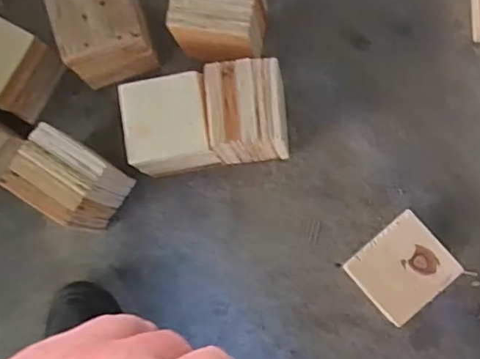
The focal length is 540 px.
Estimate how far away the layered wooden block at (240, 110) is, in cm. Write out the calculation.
Edges: (246, 58), (246, 163)
Actual size ≈ 12.3 cm
Apparent size = 163 - 58 = 105 px
Depth = focal length * actual size / apparent size = 540 * 12.3 / 105 = 63.3 cm
